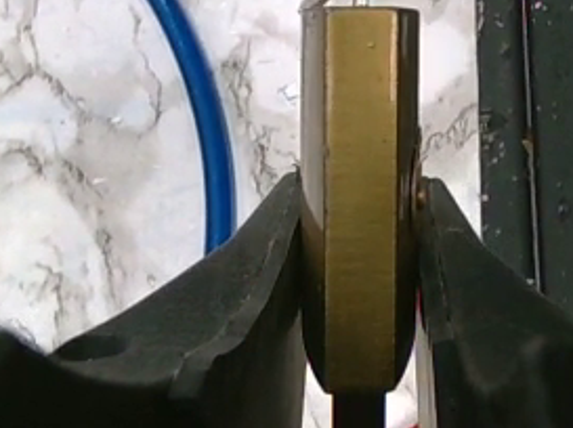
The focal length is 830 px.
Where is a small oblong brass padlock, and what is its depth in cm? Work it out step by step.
Pixel: (362, 51)
Edge pixels: (359, 7), (359, 391)
Size in the image = 391 - 7 = 384 px
True size ≈ 4.4 cm
Depth = focal length × true size / size in the image = 830 × 4.4 / 384 = 9.5 cm
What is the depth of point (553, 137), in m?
0.39
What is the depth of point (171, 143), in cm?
37.4
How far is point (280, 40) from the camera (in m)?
0.38
